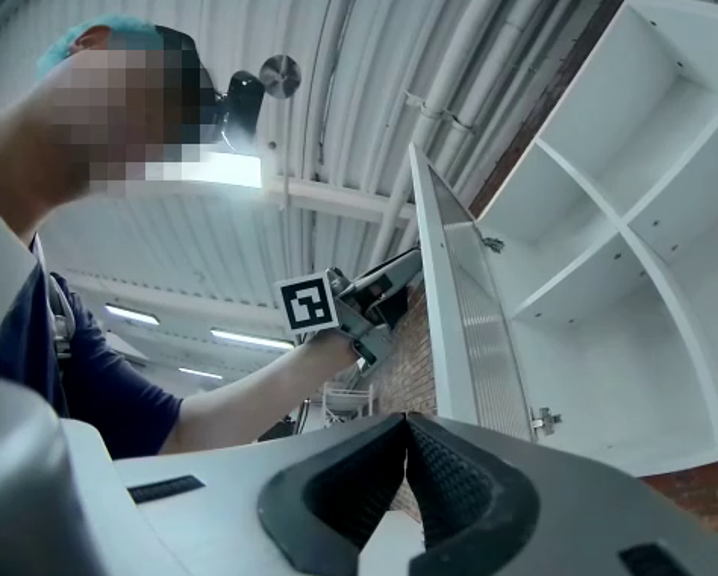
Camera-to-small metal hinge located at column 543, row 423 range? Measure in cm. 27.9 centimetres
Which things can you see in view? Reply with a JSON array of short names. ["person", "white cabinet", "cabinet door", "metal hinges", "black-and-white square marker", "gripper jaws", "hand-worn gripper device", "ceiling lights", "ceiling pipes", "brick wall"]
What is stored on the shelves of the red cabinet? The cabinet is white, not red, and its visible shelves are empty.
Compute the depth of the point at column 311, row 279 in camera coordinates. Measure in cm. 26.2 centimetres
What distance separates the small metal hinge located at column 543, row 423 from the point at column 308, row 250? Measure in cm. 219.9 centimetres
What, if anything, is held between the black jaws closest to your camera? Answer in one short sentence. The black jaws are not holding anything.
